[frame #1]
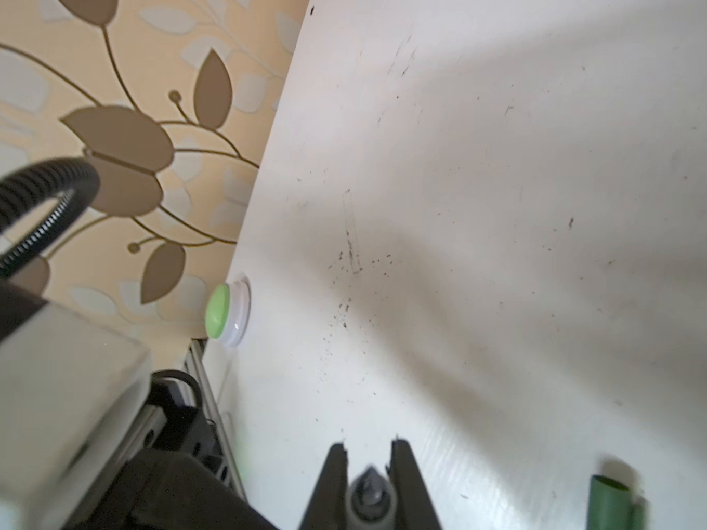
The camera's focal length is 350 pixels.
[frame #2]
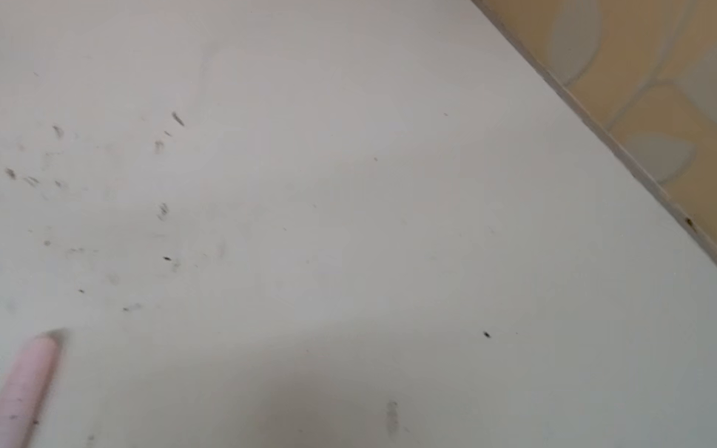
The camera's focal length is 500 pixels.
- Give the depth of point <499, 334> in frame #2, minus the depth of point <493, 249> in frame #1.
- 3.2 cm.
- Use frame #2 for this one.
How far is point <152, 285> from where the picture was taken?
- 21.4 cm.
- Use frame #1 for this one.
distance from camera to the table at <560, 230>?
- 17.0 cm.
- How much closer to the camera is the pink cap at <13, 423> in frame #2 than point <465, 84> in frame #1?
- 7.9 cm.
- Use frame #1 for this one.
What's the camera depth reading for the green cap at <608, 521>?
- 12.6 cm.
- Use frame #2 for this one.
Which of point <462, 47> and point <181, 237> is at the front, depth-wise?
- Point <181, 237>.
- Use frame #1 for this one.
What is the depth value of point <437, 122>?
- 25.7 cm.
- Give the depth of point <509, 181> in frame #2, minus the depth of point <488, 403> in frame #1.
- 10.5 cm.
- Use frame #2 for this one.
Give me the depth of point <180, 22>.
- 34.3 cm.
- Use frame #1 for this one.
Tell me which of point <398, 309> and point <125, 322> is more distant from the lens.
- Point <125, 322>.
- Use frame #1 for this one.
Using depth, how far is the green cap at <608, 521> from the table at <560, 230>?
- 11.5 cm.
